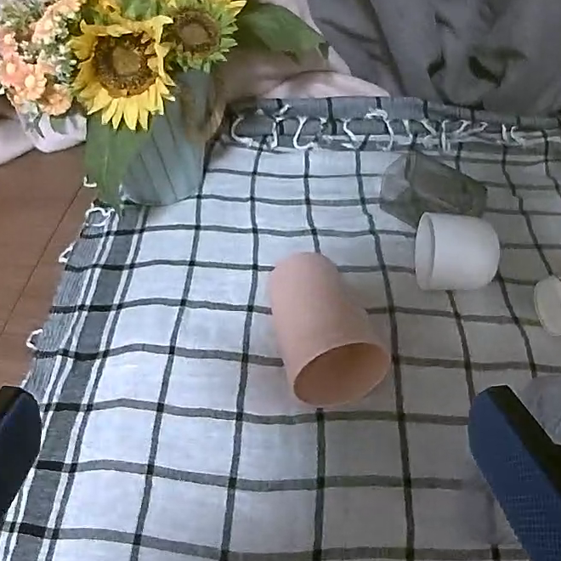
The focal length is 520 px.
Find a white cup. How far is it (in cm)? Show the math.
Location: (456, 250)
Opposite edges: (457, 215), (457, 290)
Size in pixels = 290 - 215 = 75 px
Real size ≈ 6.6 cm
Distance from the camera = focal length * real size / size in pixels = 520 * 6.6 / 75 = 45.8 cm
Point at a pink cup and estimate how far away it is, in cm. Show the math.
Location: (352, 361)
Opposite edges: (300, 253), (350, 401)
Size in pixels = sqrt((350 - 300)^2 + (401 - 253)^2) = 156 px
Real size ≈ 12.5 cm
Distance from the camera = focal length * real size / size in pixels = 520 * 12.5 / 156 = 41.7 cm
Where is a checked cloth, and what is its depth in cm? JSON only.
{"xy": [210, 541], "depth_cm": 31.0}
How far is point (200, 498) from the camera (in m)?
0.335
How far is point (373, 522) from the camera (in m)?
0.312
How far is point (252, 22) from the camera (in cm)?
53.4
